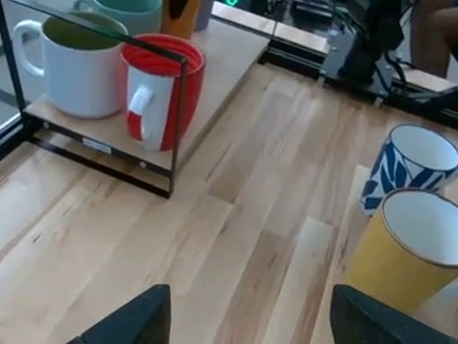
From the camera's view, which side of the gripper, left or right, is opposite the side the yellow mug located at [413, 266] is on?
Answer:
left
Suppose a fan blew on the yellow mug located at [413, 266] from the side that faces away from the centre of the picture. Which way would it get pushed, right or left?
Answer:
left
If grasping right here misses the blue mug located at [418, 163], was the gripper too far to the right or left in the camera view?
Answer:
left
